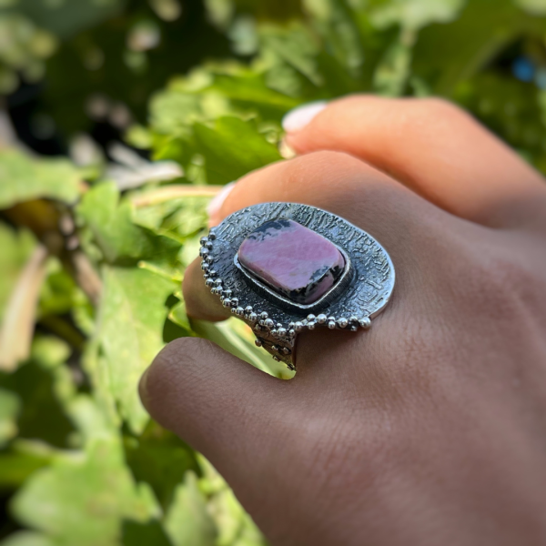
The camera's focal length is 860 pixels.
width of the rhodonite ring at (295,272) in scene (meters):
0.03
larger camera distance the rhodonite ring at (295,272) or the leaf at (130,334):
leaf
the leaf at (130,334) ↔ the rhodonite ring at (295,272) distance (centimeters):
4
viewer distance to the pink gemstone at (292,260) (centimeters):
15
